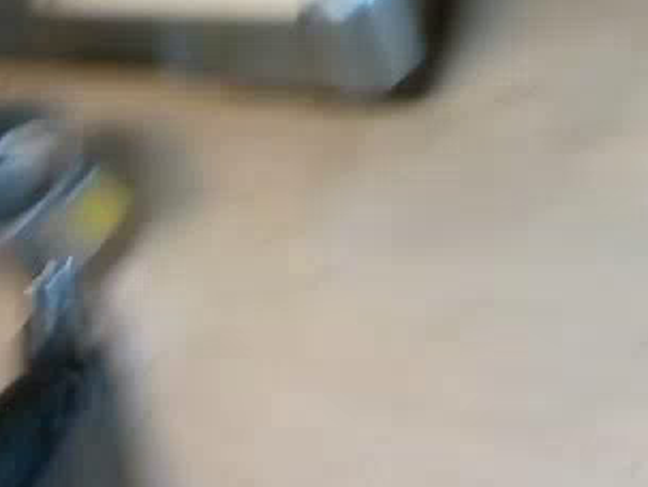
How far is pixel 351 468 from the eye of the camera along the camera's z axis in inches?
15.03

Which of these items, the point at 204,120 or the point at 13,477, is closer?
the point at 13,477

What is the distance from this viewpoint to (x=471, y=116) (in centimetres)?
42.4

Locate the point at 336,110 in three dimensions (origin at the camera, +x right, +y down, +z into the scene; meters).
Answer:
(0.004, -0.045, 0.442)

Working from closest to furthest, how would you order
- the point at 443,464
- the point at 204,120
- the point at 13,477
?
the point at 13,477 → the point at 443,464 → the point at 204,120

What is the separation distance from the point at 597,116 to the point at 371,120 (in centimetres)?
7.6

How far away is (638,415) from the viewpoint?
36.1cm

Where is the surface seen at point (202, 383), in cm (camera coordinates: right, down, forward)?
(-3.7, 4.3, 41.1)

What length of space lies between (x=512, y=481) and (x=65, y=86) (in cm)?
22.4

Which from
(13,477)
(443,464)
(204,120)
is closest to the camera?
(13,477)

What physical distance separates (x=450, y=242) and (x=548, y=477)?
0.267 feet

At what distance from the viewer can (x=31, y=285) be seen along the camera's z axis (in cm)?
44.5

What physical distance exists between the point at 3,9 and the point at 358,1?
12.6 cm

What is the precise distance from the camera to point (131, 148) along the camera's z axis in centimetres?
46.3

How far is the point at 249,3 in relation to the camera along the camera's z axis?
39.7cm

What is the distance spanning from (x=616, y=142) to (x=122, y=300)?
168mm

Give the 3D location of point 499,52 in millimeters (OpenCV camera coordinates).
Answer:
(59, -64, 432)

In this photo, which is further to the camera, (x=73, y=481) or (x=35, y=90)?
(x=35, y=90)

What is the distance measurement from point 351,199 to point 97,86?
115 mm

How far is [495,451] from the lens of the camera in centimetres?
37.0

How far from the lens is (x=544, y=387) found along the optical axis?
0.374 meters

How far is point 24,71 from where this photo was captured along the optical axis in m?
0.480

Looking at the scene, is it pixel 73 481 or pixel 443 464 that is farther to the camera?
pixel 443 464
